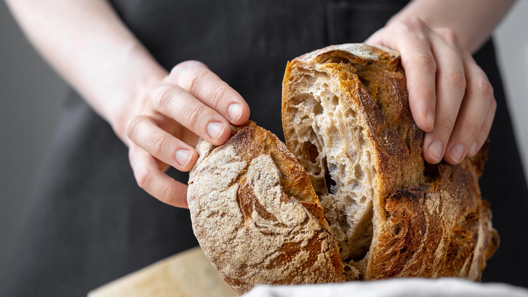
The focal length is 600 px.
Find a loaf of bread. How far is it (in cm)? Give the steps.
Position in the image: (343, 187)
Edge pixels: (189, 181), (479, 189)
Span in pixels = sqrt((479 - 189)^2 + (189 - 181)^2) = 290 px
True span ≈ 22.0 cm
Depth = focal length * true span / span in pixels = 600 * 22.0 / 290 = 45.5 cm
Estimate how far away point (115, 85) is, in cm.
64.4
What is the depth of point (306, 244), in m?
0.427
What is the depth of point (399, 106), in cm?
47.9
